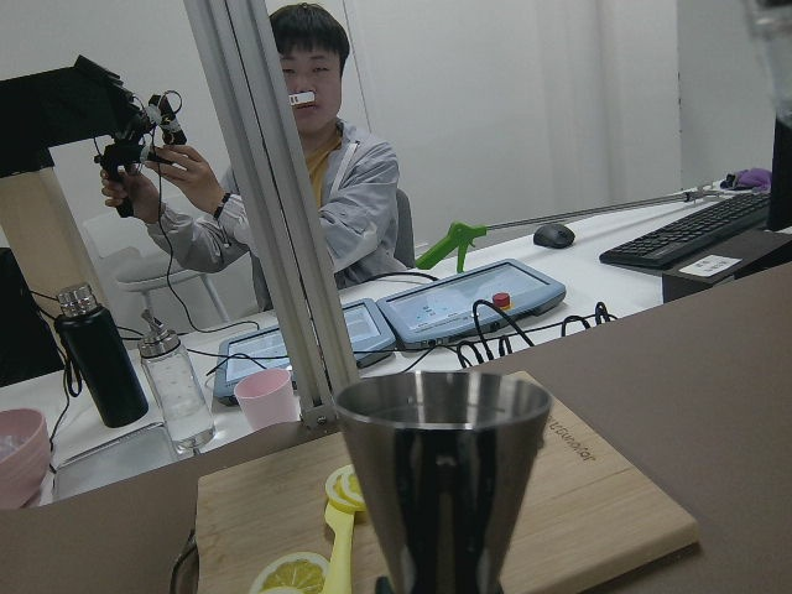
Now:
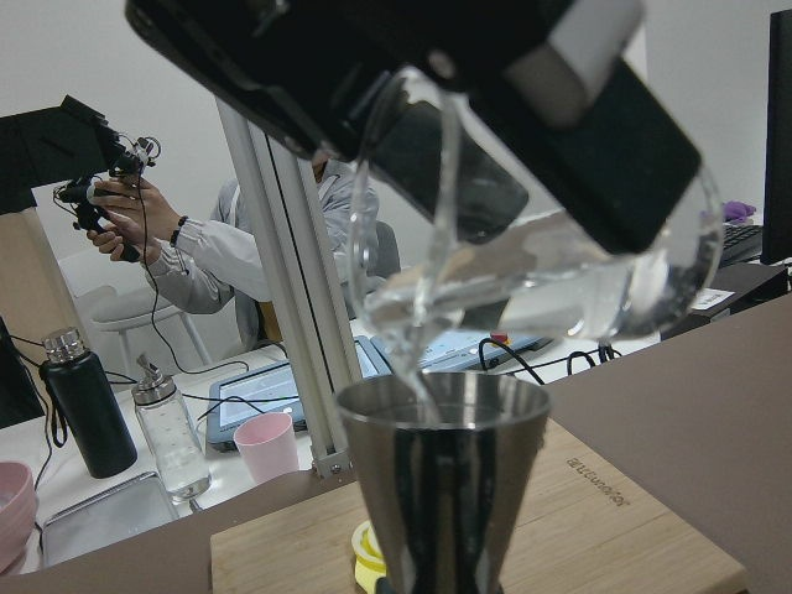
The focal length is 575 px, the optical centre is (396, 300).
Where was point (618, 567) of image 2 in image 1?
[574, 516]
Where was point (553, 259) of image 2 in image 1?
moved
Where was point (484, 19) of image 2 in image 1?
moved
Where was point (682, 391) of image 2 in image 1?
[667, 355]
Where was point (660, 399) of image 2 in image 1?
[644, 361]
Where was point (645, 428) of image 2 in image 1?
[625, 389]
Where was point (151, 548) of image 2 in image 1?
[146, 489]
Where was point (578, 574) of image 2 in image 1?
[535, 522]
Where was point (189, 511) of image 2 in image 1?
[192, 459]
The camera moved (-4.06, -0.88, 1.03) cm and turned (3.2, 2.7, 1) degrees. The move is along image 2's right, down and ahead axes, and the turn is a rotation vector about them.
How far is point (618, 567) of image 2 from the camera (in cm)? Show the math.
Same point in image 1: (574, 516)
Lens distortion: small
Without the rotation = (574, 516) rotated by (-3.2, -2.7, -1) degrees = (552, 547)
Disparity in x = 552 − 618 = -66 px
Pixels from centre = 552 − 396 = 156 px
Depth = (focal length × move right − pixels from centre × move ahead) ÷ disparity = (575 × (-4.06) − 156 × 1.03) ÷ (-66) = (-2334.5 − 160.68) ÷ (-66) = -2495.18 ÷ (-66) = 37.8 cm
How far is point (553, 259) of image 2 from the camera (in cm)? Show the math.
Same point in image 1: it moved, so can't triangulate
Depth by eye ≈ 12.5 cm
